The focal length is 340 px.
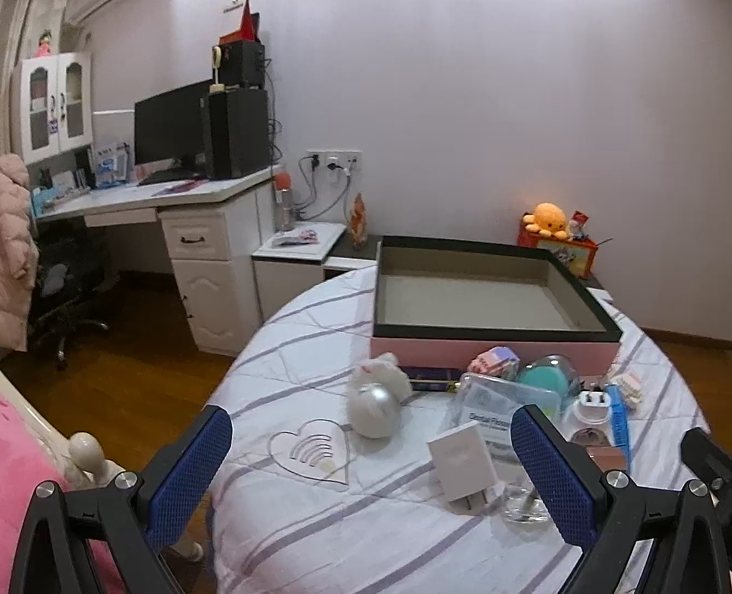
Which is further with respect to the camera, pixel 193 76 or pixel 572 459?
pixel 193 76

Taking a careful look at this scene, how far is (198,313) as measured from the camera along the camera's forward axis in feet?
4.263

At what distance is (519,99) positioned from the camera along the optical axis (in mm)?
1139

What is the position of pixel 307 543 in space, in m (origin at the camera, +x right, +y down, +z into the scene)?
(-0.039, 0.163, 0.178)

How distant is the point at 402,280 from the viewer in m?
0.494

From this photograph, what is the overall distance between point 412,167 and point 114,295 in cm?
206.5

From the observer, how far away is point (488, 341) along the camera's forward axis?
303mm

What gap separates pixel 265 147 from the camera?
52.65 inches

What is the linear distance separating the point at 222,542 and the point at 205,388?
3.934 feet

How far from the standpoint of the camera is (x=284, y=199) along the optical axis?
55.70 inches

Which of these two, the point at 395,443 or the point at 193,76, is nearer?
the point at 395,443

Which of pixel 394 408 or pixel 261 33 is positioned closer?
pixel 394 408

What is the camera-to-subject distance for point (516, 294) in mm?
469

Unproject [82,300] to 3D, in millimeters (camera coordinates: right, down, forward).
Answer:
(-1490, -2, 1307)

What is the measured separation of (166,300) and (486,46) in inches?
84.92

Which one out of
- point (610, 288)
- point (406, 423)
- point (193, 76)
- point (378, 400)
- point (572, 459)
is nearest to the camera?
point (572, 459)

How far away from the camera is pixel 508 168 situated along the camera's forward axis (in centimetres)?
130.1

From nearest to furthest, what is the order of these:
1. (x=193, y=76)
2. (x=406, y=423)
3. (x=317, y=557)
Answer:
(x=317, y=557), (x=406, y=423), (x=193, y=76)

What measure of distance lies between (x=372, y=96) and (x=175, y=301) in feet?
5.111

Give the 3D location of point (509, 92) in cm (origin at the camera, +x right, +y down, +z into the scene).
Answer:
(59.5, -86.6, 113.5)

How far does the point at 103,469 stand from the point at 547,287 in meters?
0.800

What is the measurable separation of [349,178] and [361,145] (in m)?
0.162

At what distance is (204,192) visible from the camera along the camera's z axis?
1.024 meters
